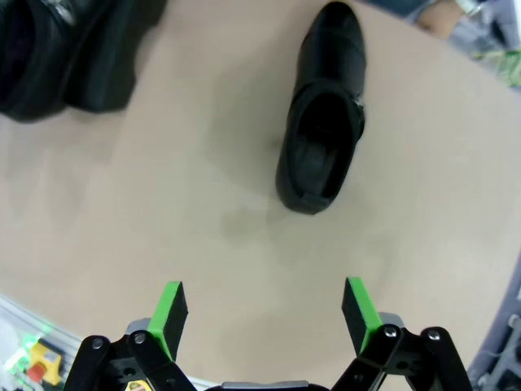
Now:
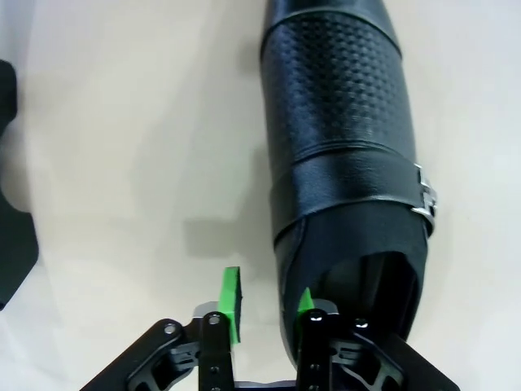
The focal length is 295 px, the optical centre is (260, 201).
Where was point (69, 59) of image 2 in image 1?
[204, 14]
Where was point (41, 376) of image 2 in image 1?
[43, 223]
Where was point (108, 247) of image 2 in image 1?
[182, 114]
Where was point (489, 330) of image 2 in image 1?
[412, 279]
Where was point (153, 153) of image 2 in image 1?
[233, 73]
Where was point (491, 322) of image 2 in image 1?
[413, 271]
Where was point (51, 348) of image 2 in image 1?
[79, 189]
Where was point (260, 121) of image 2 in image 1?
[290, 76]
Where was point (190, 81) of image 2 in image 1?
[264, 48]
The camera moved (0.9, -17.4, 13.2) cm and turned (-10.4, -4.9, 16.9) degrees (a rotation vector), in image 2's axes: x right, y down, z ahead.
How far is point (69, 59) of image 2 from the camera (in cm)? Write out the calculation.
Match in image 1: (204, 14)
Lens distortion: too large to triangulate
Depth by eye ≈ 15.8 cm
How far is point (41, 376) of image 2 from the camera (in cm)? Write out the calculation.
Match in image 1: (43, 223)
Lens distortion: too large to triangulate
Depth by eye ≈ 25.4 cm
